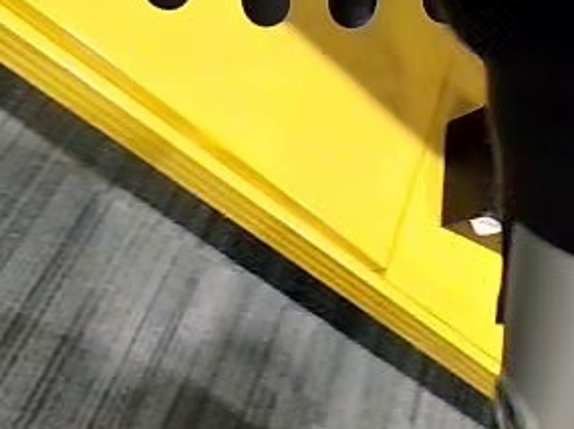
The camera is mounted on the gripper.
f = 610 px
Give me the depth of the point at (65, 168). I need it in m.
That's 0.567 metres.
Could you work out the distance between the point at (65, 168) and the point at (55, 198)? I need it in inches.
That's roughly 1.2 inches.
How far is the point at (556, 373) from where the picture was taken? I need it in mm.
Approximately 112 millimetres.
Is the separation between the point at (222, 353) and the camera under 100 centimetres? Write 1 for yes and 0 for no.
1
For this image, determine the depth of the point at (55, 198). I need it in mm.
The point at (55, 198) sits about 557 millimetres away.
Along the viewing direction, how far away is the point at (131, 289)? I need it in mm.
About 577 millimetres from the camera.
